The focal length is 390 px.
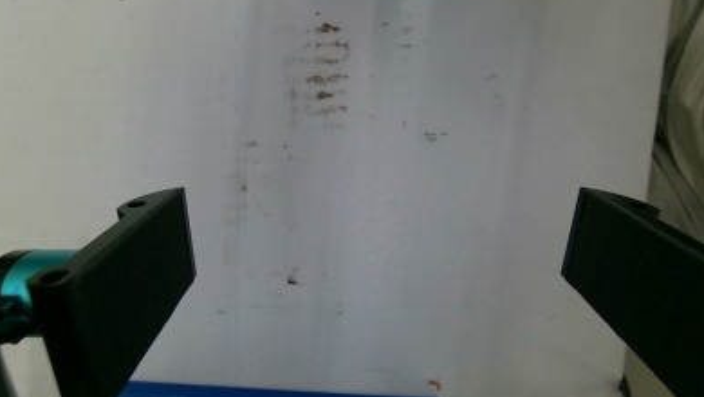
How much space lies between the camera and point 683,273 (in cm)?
6.9

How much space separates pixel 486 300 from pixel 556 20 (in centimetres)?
20.6

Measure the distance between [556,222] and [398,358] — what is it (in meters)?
0.15

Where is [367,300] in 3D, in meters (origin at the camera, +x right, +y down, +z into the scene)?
(0.011, 0.075, 0.290)

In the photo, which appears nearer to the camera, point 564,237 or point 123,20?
point 123,20

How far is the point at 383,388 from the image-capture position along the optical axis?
298 mm

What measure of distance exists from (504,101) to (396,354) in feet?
0.66

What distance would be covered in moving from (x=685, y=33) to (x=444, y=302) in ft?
1.21

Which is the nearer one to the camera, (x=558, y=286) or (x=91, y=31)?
(x=91, y=31)

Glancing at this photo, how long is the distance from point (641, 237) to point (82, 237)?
320mm

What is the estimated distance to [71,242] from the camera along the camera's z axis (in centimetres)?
27.5

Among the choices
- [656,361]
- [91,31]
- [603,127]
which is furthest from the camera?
[603,127]

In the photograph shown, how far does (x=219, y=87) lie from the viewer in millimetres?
268

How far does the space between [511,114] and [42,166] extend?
33.4 centimetres

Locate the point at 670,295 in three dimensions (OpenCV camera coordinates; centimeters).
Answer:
(5.8, 1.7, 7.2)

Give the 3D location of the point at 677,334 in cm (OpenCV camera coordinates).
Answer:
(5.8, 2.4, 7.1)

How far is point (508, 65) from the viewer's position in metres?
0.28

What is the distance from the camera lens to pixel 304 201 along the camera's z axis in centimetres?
27.9

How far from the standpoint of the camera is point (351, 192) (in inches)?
11.01

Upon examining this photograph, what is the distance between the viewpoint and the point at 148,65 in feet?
0.87

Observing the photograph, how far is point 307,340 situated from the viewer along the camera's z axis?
0.956 ft

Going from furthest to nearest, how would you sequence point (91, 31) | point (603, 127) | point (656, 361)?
point (603, 127) → point (91, 31) → point (656, 361)
